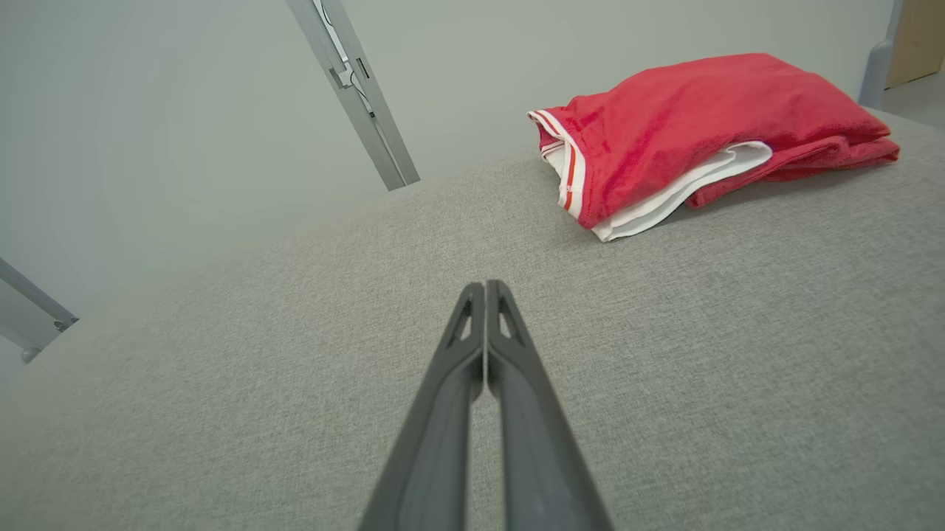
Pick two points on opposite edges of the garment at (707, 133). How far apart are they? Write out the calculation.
Physical size ≈ 19.8 cm
Endpoints: (558, 176), (844, 94)
Apparent size = √((844 − 558)² + (176 − 94)²) = 298 px
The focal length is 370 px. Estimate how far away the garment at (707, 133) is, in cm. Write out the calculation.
Distance from the camera = focal length × physical size / apparent size = 370 × 19.8 / 298 = 24.6 cm
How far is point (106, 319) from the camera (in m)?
0.47
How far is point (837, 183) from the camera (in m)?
0.23
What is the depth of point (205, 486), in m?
0.21
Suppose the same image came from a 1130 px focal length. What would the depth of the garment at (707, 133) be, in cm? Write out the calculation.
Distance from the camera = focal length × physical size / apparent size = 1130 × 19.8 / 298 = 75.1 cm
